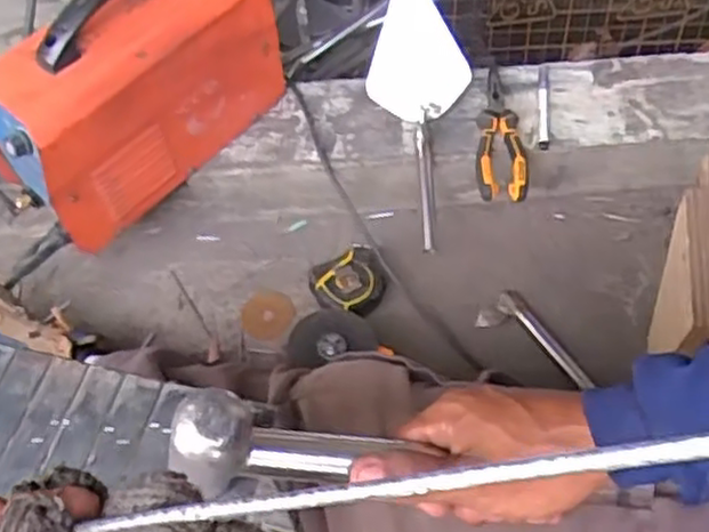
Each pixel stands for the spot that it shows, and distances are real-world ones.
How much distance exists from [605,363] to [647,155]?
0.848 ft

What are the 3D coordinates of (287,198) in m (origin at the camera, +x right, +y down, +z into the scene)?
(-0.086, -0.087, 1.001)

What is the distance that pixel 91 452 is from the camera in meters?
0.458

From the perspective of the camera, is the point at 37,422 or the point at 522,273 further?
the point at 522,273

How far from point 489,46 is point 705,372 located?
2.630 ft

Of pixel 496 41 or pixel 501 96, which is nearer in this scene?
pixel 501 96

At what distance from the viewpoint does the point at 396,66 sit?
95.1 centimetres

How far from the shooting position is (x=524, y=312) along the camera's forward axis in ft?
3.049

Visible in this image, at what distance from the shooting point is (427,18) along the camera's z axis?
93.2cm

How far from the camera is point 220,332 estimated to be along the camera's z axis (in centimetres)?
95.3

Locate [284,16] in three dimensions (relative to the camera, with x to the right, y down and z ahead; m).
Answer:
(-0.117, -0.421, 1.314)

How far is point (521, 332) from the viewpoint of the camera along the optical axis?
36.13 inches

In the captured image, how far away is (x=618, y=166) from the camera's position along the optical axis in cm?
98.2

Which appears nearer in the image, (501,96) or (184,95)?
(184,95)

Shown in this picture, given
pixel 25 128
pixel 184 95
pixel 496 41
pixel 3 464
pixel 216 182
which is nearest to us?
pixel 3 464

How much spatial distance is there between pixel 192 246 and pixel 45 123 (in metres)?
0.308

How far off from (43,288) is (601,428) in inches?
30.27

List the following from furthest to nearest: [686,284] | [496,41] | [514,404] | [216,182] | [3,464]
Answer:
[496,41] > [216,182] > [686,284] > [3,464] > [514,404]

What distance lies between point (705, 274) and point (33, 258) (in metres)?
0.670

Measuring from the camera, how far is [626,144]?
0.951m

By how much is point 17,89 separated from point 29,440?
408mm

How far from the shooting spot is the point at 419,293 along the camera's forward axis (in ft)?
3.082

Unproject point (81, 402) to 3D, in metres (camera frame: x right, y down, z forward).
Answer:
(-0.169, 0.084, 0.485)
